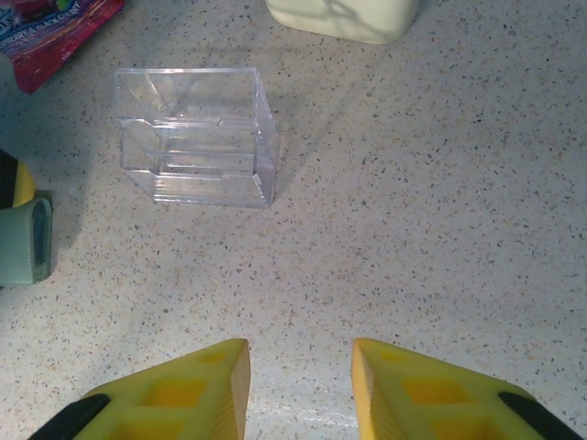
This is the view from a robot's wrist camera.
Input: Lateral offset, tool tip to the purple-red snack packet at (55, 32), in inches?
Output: 7.7 in left
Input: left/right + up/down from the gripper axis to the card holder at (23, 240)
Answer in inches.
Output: 8.7 in left; 2.6 in down
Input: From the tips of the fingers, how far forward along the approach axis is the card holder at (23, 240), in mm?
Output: 182 mm
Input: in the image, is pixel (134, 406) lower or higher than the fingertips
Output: lower
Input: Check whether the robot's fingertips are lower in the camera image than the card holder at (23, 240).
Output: yes
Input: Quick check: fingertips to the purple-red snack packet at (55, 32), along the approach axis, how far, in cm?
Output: 25.6 cm
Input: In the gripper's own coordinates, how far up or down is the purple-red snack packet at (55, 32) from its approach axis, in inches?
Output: 3.3 in up
